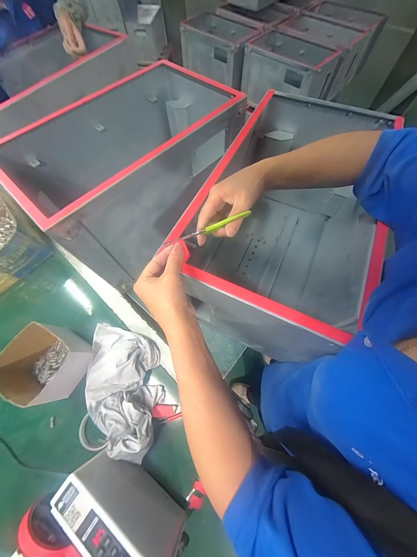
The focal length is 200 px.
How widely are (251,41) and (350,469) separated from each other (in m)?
2.069

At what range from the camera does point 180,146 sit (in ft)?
1.378

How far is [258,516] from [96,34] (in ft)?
4.037

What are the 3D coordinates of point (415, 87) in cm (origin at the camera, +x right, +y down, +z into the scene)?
(178.2, -164.4, 171.2)

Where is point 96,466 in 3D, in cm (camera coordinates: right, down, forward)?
(-20.6, 34.7, 36.8)

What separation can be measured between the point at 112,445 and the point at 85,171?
2.295 feet

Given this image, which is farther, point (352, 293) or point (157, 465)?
point (157, 465)

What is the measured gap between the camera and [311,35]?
139.6 centimetres

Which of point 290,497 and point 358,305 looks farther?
point 358,305

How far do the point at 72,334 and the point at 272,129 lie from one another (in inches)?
30.15

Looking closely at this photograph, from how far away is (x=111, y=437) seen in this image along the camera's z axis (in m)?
0.408

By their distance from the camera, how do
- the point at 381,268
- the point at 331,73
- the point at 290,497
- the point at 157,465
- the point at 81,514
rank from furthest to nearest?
1. the point at 331,73
2. the point at 157,465
3. the point at 81,514
4. the point at 381,268
5. the point at 290,497

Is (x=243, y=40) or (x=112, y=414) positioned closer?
(x=112, y=414)

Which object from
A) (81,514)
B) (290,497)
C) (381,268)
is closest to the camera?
(290,497)

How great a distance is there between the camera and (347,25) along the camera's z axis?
1505 millimetres

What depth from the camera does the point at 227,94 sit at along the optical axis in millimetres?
486

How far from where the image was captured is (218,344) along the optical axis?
53.9 cm

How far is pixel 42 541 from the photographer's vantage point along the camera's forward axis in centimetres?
29.2

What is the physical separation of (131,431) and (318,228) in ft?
2.577

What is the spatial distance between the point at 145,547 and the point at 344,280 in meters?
0.539

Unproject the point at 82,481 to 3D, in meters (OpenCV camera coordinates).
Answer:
(-0.210, 0.337, 0.331)

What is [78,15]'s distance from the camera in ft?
2.082

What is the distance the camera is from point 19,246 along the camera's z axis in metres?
0.575
